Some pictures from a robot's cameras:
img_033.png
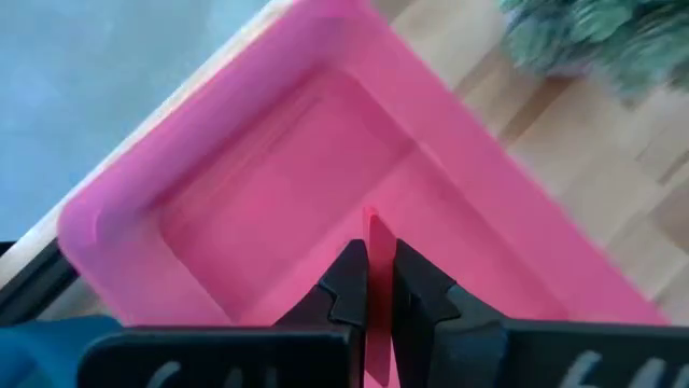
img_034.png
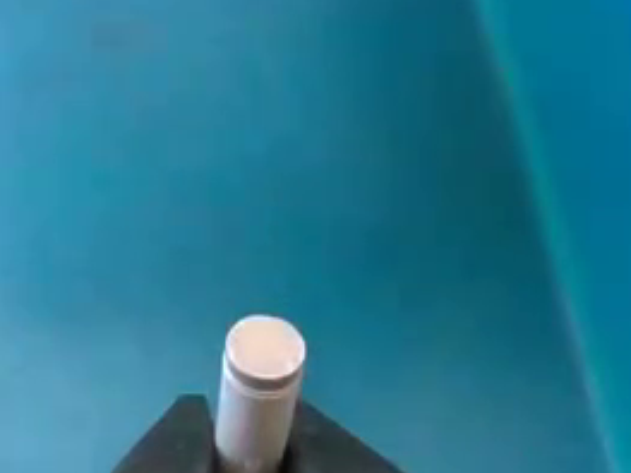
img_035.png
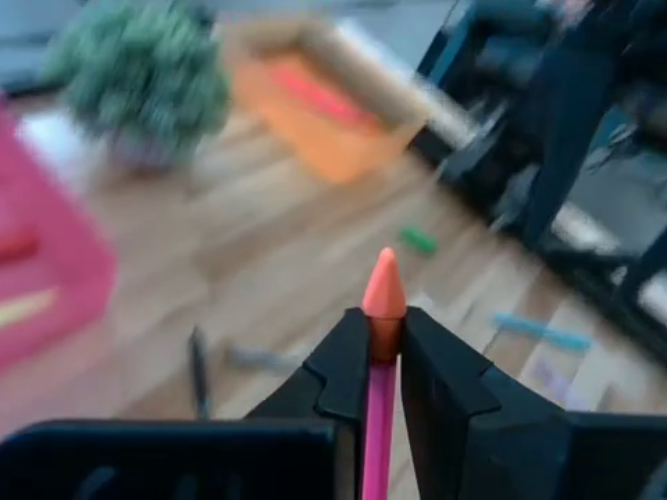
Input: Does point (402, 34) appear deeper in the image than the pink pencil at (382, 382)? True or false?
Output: True.
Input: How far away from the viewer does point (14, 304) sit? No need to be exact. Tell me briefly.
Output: 0.34m or so.
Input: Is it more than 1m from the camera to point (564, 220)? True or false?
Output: False.
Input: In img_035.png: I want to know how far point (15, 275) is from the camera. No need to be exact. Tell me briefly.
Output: 0.35m or so.
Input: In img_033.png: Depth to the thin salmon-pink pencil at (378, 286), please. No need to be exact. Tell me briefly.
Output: Depth: 0.09m.
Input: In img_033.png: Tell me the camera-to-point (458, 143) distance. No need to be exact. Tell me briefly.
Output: 0.20m from the camera.
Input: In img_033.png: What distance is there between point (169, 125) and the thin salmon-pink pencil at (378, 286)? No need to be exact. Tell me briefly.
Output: My estimate is 0.14m.
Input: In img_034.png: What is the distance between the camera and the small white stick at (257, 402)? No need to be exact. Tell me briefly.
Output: About 0.08m from the camera.
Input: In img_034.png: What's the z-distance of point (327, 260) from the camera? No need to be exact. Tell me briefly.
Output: I'd estimate 0.14m.
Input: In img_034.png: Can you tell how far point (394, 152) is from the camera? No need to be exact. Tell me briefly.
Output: I'd say 0.14m.
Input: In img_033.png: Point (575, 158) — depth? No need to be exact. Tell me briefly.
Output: The camera is 0.23m from point (575, 158).
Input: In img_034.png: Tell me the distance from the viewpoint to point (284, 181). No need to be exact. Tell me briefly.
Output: Approximately 0.14m.
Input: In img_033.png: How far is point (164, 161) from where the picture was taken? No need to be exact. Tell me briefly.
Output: Maybe 0.20m.
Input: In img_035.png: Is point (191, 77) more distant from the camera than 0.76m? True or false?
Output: False.
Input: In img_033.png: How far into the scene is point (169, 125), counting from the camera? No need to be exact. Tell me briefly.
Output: The depth is 0.18m.
